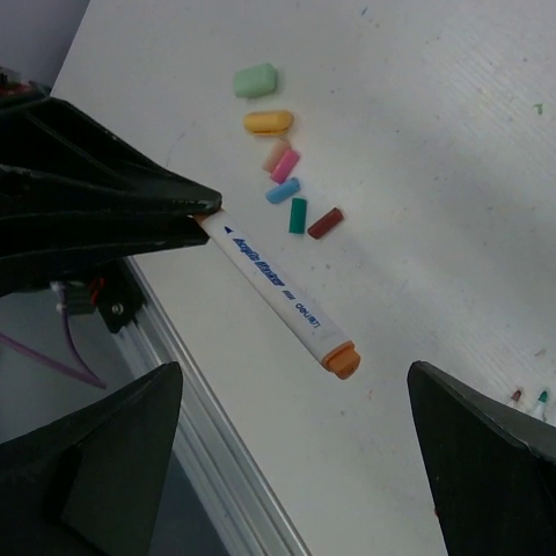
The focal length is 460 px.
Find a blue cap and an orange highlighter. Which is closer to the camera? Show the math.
Blue cap: pixel (289, 188), depth ≈ 39.4 cm
Orange highlighter: pixel (312, 327), depth ≈ 15.6 cm
Compare the depths: 15.6 < 39.4
Closer to the camera: orange highlighter
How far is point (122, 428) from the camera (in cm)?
9.4
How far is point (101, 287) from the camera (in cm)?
55.3
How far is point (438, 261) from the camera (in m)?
0.33
